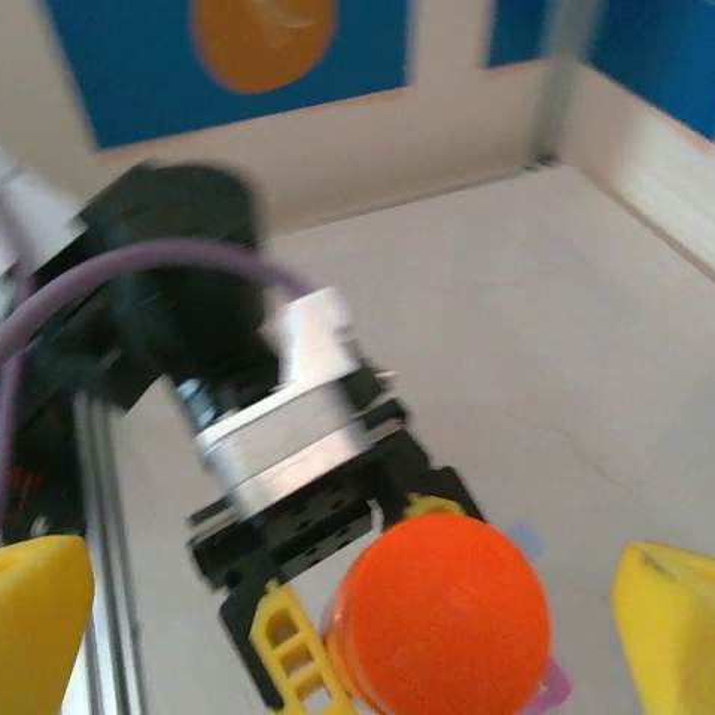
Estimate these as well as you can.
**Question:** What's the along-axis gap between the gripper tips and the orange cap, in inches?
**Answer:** Approximately 1.0 inches.

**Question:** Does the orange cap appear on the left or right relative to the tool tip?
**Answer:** Right.

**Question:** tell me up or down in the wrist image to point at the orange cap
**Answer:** Down.

